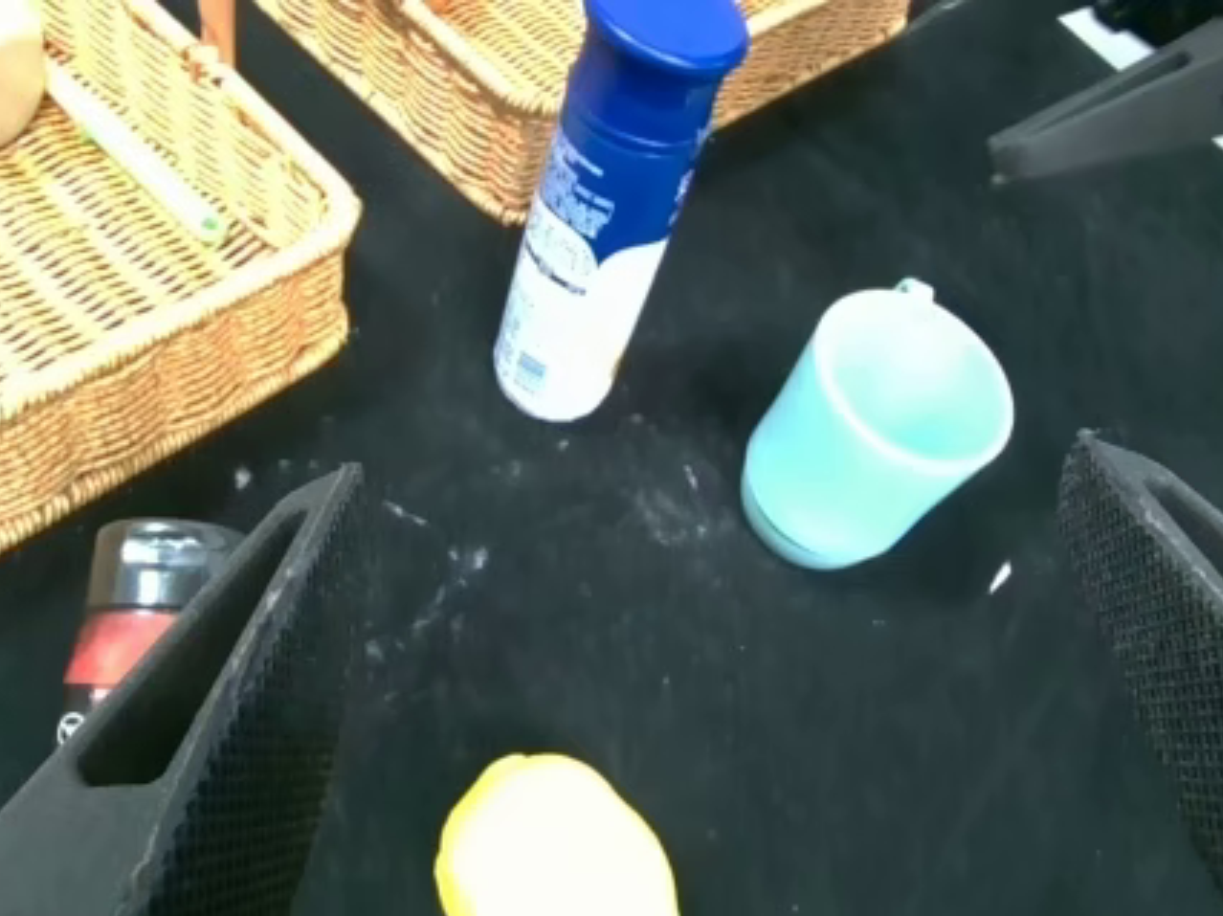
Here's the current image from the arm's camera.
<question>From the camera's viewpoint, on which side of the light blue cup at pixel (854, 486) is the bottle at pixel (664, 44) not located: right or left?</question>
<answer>right</answer>
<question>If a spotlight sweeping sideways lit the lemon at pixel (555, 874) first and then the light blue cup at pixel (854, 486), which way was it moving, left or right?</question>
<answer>right</answer>
